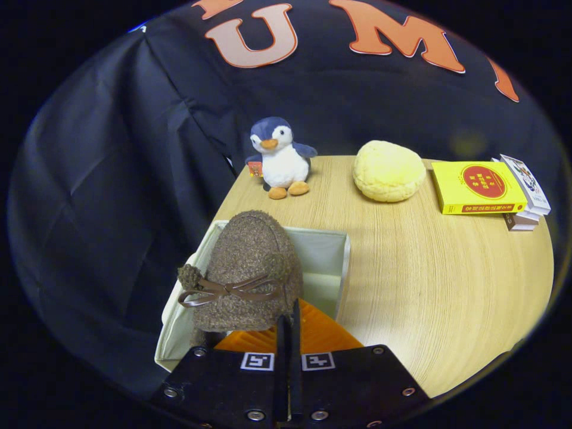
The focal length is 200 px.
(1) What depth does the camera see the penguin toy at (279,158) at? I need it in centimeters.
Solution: The camera is 46.1 centimeters from the penguin toy at (279,158).
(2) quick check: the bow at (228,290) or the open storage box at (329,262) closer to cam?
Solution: Closer: the bow
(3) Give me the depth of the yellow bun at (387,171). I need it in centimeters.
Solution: About 35.7 centimeters.
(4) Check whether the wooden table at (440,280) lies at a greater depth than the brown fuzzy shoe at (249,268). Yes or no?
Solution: yes
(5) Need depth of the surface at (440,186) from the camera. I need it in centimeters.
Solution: Around 36.5 centimeters.
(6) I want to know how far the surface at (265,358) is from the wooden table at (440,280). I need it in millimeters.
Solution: The distance is about 380 millimeters.
